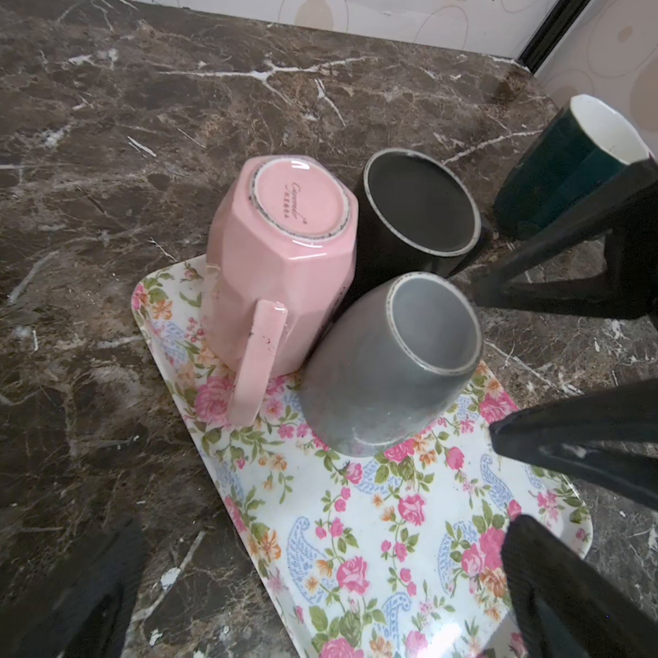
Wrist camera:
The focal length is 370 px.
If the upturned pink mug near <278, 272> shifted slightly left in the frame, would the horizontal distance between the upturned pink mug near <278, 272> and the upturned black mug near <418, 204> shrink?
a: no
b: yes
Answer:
a
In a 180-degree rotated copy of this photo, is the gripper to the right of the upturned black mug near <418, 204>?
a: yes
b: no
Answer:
a
